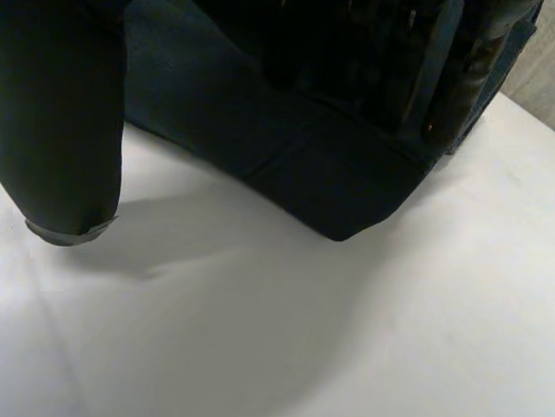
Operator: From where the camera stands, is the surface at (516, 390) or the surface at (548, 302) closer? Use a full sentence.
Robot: In the comparison between the surface at (516, 390) and the surface at (548, 302), the closer to the camera is the surface at (516, 390).
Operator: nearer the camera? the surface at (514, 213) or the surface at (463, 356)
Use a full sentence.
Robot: Of the surface at (514, 213) and the surface at (463, 356), the shallower in depth is the surface at (463, 356).
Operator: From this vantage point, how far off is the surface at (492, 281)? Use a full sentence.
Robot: The surface at (492, 281) has a depth from the camera of 18 cm.
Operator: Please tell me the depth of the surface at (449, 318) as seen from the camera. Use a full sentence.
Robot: The surface at (449, 318) appears at a camera distance of 15 cm.
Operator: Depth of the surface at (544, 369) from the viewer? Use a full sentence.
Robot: From where the picture was taken, the surface at (544, 369) is about 15 cm away.
